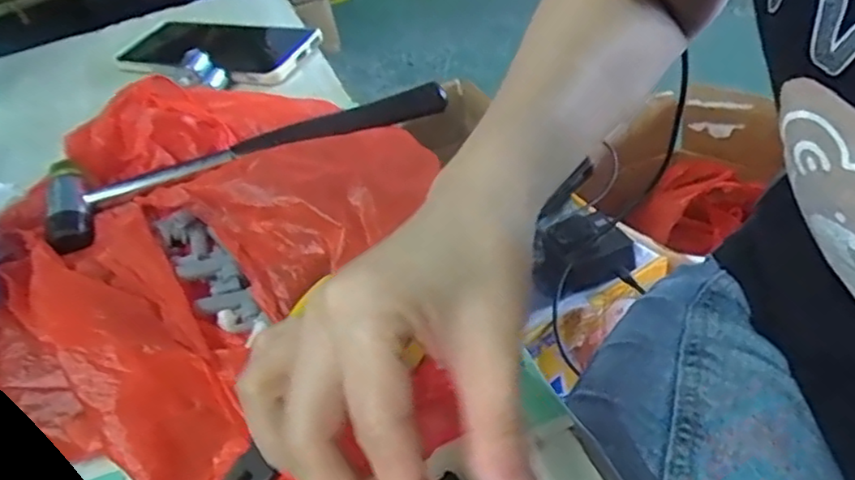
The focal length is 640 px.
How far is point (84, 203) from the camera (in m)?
0.361
